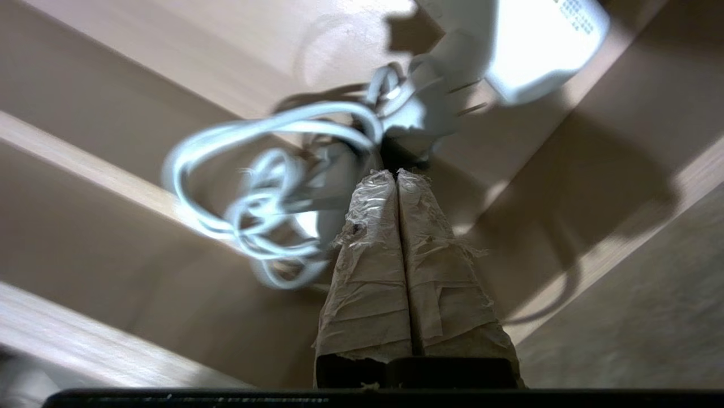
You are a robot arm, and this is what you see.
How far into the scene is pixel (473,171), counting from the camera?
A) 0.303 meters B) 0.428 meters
A) 0.303 meters
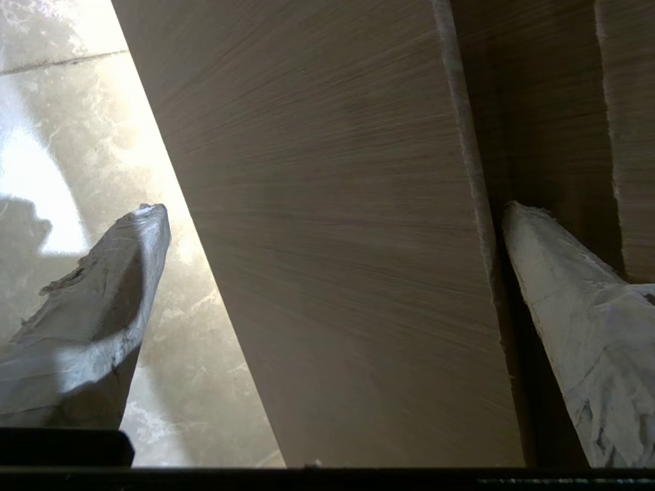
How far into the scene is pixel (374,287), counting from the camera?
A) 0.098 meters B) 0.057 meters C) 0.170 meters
C) 0.170 meters
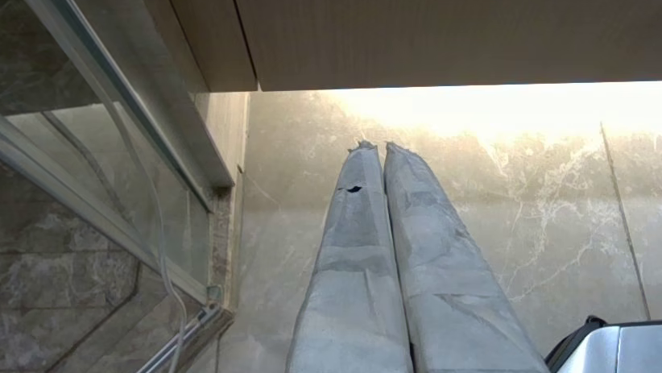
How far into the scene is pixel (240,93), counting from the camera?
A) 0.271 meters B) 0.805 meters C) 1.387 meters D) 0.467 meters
B) 0.805 meters
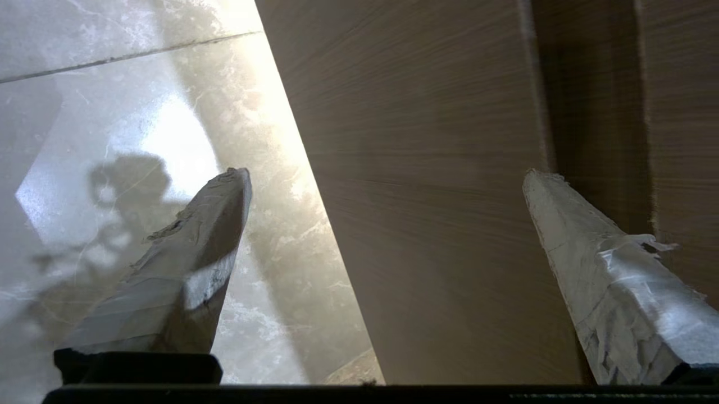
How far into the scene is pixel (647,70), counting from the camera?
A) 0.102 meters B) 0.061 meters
A) 0.102 meters
